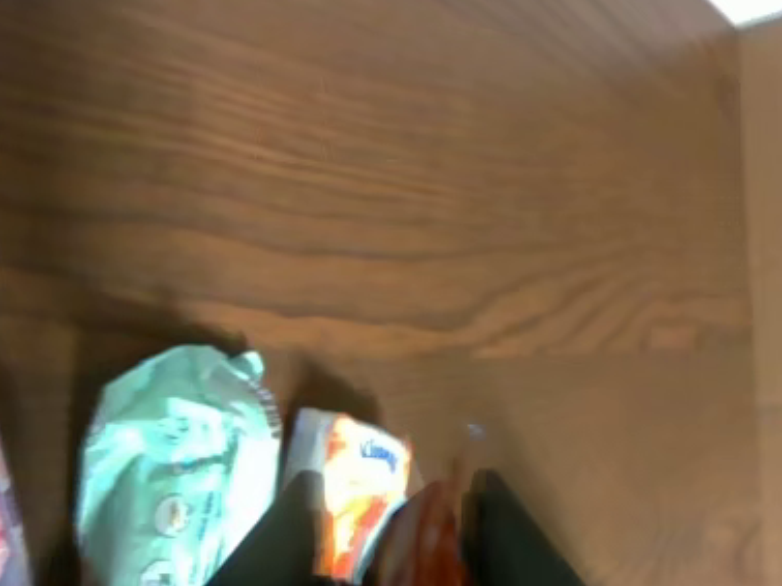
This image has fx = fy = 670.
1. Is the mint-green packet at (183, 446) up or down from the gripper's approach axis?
down
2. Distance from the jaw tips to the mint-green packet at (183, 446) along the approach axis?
0.084 metres
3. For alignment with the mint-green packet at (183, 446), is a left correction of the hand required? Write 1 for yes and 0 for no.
1
